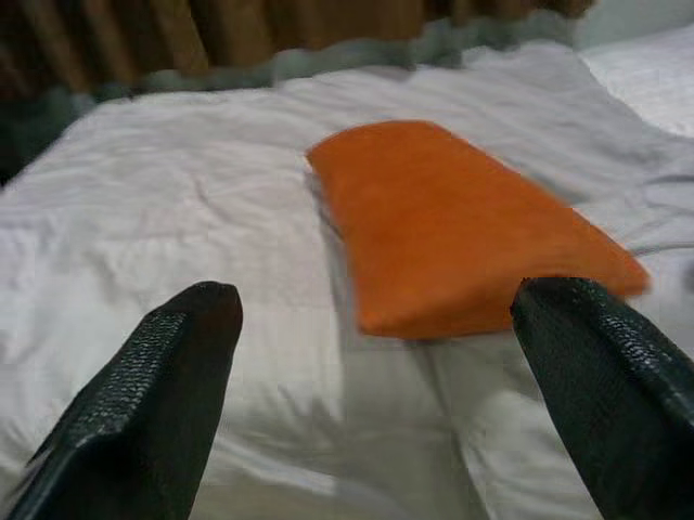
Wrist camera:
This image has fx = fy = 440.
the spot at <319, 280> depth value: 31 centimetres
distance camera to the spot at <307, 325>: 28 centimetres
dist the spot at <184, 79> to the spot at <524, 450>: 79 centimetres
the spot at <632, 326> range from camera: 7 centimetres
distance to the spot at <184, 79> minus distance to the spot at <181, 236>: 40 centimetres
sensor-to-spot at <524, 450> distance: 22 centimetres
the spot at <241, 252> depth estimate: 35 centimetres
